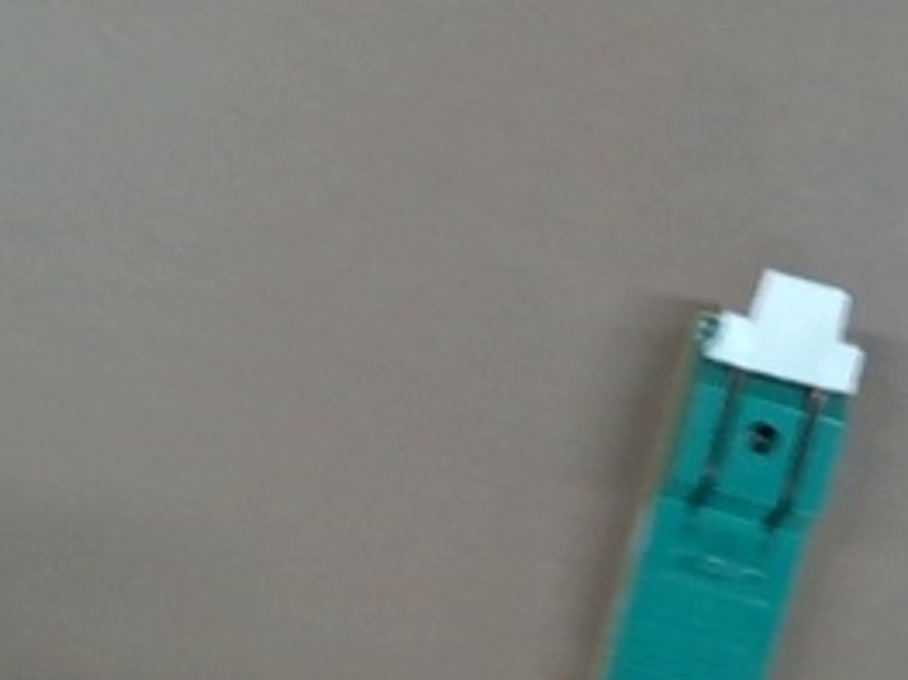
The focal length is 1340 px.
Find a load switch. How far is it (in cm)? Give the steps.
Position in the image: (744, 560)
Edges: (654, 489), (809, 537)
Size in the image = √((809 − 654)² + (537 − 489)²) = 162 px
Physical size ≈ 4.4 cm
Distance = focal length × physical size ÷ size in the image = 1340 × 4.4 ÷ 162 = 36.4 cm
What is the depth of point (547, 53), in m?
0.402
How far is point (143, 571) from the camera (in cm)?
40.0
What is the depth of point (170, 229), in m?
0.402
